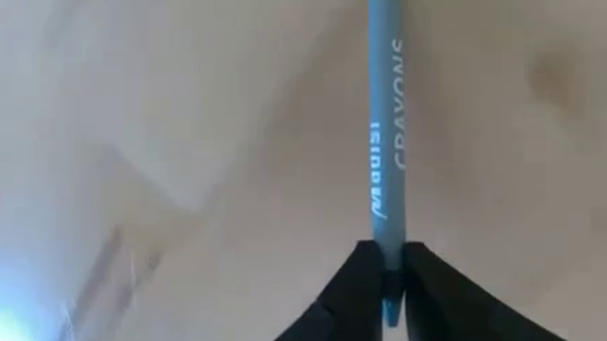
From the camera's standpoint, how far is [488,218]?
118 millimetres

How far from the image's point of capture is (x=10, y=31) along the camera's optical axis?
0.145 meters

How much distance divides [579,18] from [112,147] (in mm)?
134

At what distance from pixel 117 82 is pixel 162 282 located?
0.214 feet

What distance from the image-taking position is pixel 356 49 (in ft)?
0.383

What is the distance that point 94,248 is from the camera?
0.517 ft

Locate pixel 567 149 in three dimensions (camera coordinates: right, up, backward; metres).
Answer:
(0.067, 0.005, -0.108)

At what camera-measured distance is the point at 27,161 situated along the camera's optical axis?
156mm

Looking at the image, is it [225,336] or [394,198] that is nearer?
[394,198]

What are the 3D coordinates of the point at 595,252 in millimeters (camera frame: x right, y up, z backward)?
(78, -22, -112)

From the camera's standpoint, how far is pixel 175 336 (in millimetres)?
158

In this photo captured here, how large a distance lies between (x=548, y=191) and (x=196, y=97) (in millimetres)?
100

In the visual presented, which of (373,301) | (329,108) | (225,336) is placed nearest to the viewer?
(373,301)

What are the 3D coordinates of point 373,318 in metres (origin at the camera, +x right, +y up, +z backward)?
(0.011, -0.023, -0.068)

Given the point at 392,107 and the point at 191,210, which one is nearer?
the point at 392,107

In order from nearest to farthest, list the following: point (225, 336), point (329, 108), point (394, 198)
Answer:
point (394, 198) < point (329, 108) < point (225, 336)

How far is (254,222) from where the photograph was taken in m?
0.138

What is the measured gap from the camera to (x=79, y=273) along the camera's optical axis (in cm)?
16.2

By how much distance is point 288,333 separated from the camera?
0.210 ft

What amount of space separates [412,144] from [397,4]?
0.118 ft

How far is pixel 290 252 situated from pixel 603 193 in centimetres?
8.8

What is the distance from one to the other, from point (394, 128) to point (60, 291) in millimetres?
137
